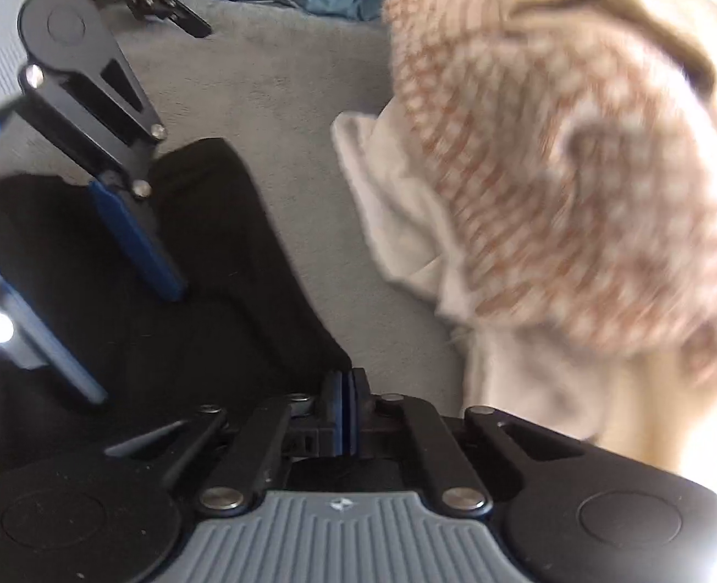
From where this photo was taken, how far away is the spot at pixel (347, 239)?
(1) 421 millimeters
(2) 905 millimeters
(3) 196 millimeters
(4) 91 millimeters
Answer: 3
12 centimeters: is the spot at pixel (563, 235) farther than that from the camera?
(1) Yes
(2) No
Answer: 1
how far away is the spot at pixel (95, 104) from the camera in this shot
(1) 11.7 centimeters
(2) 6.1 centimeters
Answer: 1
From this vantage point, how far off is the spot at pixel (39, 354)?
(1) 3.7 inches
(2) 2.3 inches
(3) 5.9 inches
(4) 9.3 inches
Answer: 1
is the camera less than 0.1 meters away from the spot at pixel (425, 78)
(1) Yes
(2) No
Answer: 2
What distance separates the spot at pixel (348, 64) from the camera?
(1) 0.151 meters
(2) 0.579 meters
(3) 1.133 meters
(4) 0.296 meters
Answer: 4
